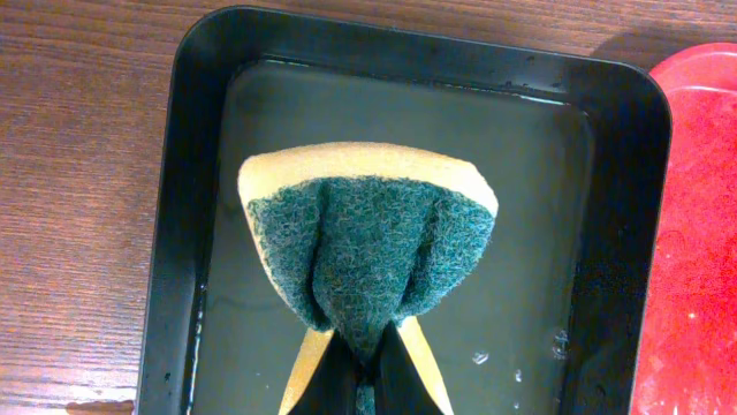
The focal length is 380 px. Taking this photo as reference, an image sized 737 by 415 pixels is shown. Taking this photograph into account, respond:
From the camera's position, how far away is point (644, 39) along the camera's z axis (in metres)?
0.18

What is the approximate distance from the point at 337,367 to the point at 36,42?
211 mm

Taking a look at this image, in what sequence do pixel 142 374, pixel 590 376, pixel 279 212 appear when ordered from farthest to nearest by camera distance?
pixel 590 376, pixel 142 374, pixel 279 212

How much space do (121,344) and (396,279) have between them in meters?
0.17

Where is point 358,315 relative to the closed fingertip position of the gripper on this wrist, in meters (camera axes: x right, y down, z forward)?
(-0.001, -0.011, -0.017)

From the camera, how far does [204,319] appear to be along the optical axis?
0.568ft

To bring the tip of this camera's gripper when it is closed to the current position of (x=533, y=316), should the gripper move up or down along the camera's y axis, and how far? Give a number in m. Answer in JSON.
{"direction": "down", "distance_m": 0.019}

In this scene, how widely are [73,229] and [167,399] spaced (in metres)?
0.09

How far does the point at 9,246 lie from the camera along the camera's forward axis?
0.572ft

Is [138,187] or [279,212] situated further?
[138,187]

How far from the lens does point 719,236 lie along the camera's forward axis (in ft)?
0.61

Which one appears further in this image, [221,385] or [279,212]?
[221,385]

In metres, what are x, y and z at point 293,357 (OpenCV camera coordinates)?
(-0.037, 0.071, 0.177)

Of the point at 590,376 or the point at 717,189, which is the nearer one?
the point at 590,376

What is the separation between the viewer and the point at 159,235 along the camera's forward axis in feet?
0.44

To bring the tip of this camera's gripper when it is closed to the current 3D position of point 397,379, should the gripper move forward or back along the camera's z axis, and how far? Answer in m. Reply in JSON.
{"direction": "back", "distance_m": 0.031}

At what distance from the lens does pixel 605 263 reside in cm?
16.3

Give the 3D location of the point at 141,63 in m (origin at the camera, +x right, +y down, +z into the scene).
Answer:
(-0.108, -0.068, 0.174)

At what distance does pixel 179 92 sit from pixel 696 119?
23.6cm

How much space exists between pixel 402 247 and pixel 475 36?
145 mm

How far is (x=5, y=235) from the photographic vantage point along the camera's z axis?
17.4cm

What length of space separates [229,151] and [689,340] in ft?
0.80

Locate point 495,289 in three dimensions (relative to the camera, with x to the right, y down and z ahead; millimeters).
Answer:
(60, 39, 180)

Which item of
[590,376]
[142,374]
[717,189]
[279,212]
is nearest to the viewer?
[279,212]

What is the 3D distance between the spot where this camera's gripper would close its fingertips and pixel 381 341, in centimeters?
1.7

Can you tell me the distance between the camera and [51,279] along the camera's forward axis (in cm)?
17.5

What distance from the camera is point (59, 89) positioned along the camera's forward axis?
0.569 ft
